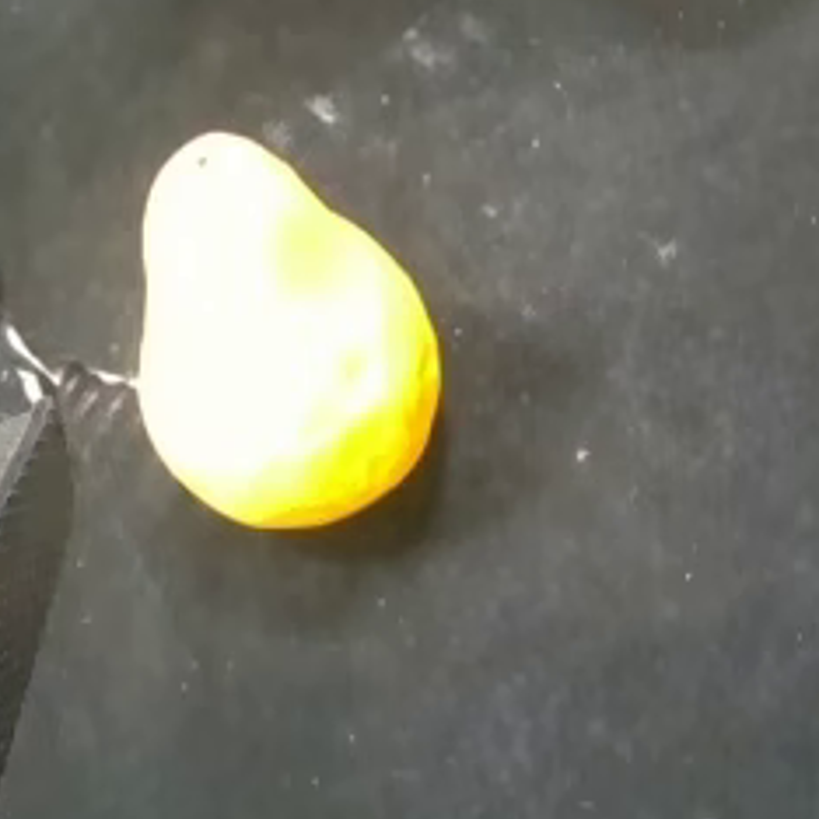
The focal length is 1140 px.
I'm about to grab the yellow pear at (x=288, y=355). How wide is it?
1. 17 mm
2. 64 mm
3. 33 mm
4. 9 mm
2. 64 mm
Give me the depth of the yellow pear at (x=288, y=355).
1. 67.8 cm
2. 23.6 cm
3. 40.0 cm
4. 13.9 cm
2. 23.6 cm
